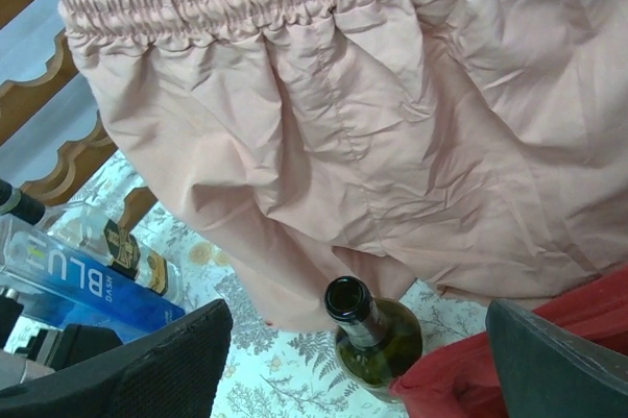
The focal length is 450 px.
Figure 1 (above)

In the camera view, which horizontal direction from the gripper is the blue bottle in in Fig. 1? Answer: left
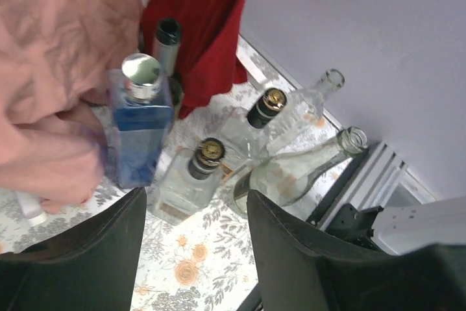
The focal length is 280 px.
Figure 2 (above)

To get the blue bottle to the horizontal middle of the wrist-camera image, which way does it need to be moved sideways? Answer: right
